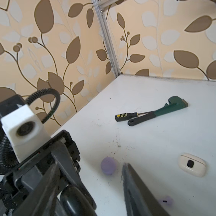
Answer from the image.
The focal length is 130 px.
1. Is 7.3in more than the distance from the fingertips to the small lavender bud @ [108, 166]? (yes/no)
no
